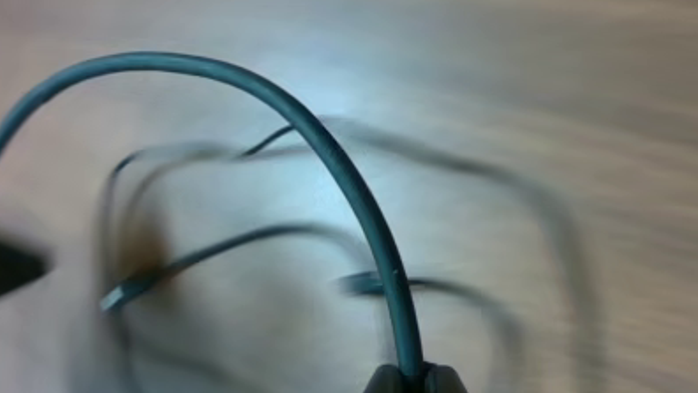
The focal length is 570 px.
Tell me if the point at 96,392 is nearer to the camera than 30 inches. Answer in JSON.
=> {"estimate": true}
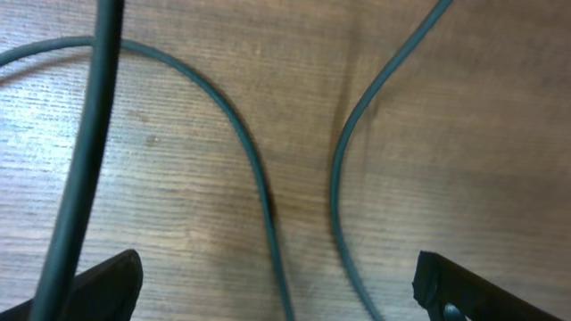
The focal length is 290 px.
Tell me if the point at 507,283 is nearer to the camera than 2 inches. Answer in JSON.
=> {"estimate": false}
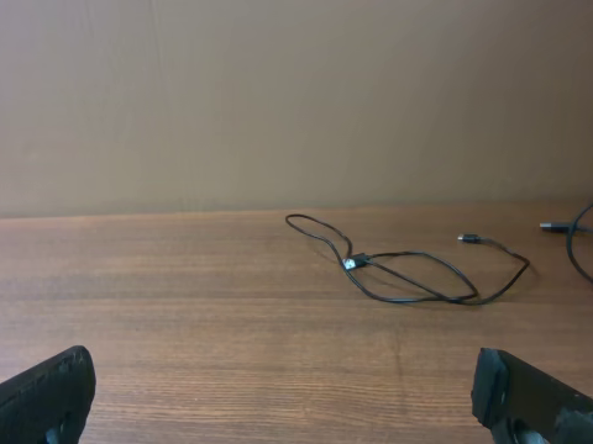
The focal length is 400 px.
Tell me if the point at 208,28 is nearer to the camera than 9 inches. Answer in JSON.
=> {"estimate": false}
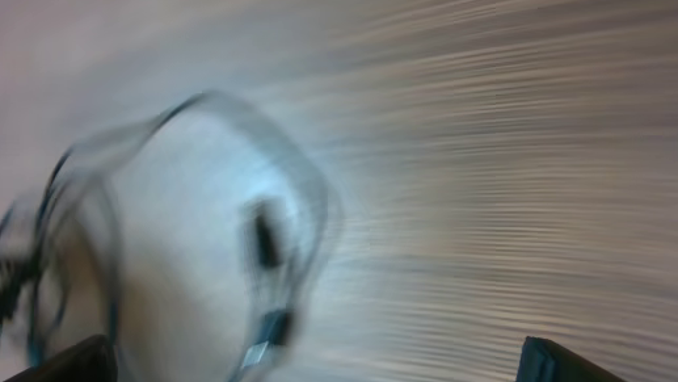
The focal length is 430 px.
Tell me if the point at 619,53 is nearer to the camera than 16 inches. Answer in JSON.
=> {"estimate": true}
